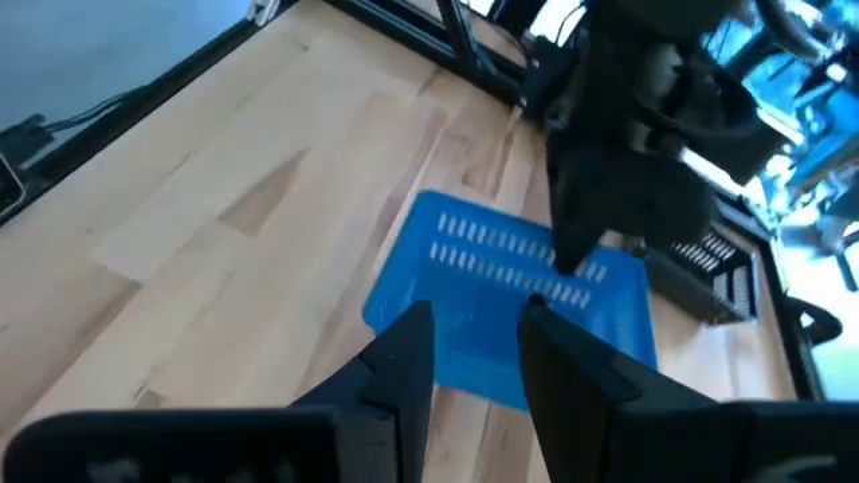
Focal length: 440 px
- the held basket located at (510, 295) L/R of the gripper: Right.
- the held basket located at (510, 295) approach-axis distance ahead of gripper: 16.4 cm.
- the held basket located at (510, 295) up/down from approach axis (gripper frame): Down: 7.9 cm.
